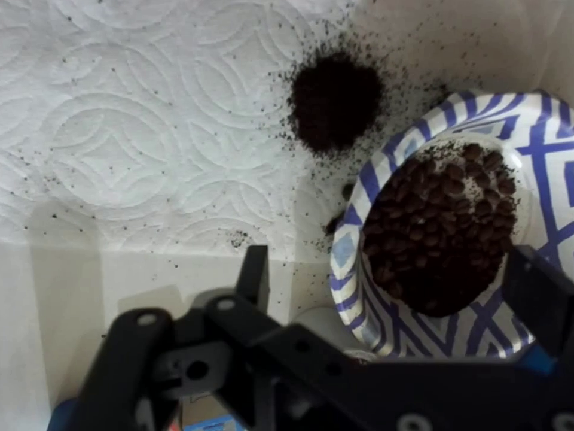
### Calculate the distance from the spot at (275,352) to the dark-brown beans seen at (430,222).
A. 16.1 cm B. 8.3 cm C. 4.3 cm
A. 16.1 cm

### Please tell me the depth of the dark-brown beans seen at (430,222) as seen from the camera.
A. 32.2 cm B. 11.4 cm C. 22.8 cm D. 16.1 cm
C. 22.8 cm

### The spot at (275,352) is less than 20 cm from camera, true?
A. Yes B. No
A. Yes

